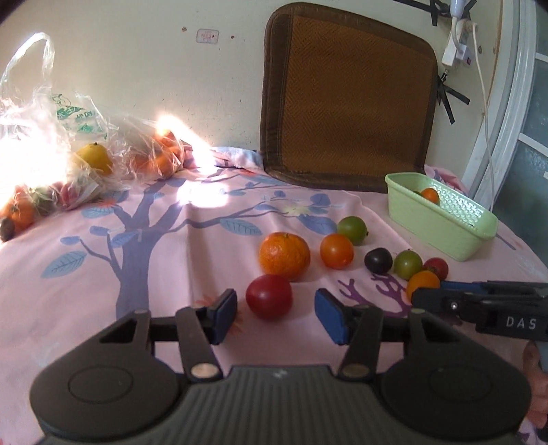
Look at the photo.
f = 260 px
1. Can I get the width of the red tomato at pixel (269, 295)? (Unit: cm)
~3 centimetres
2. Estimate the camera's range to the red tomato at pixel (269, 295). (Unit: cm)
~15 centimetres
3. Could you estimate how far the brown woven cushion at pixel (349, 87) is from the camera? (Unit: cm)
~39 centimetres
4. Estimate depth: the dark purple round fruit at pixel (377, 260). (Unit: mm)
~214 millimetres
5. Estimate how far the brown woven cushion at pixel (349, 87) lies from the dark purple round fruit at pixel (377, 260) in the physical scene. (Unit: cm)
~34 centimetres
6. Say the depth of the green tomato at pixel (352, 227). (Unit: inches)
~10 inches
